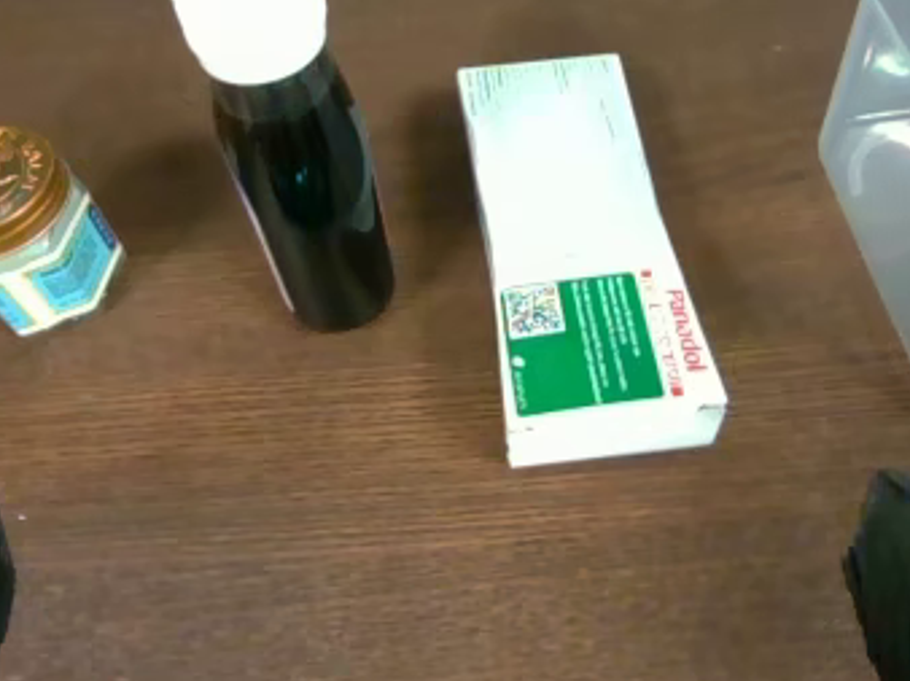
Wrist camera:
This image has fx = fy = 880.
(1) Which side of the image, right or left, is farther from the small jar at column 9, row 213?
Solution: right
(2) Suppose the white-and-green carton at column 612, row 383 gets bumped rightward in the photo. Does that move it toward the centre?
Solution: no
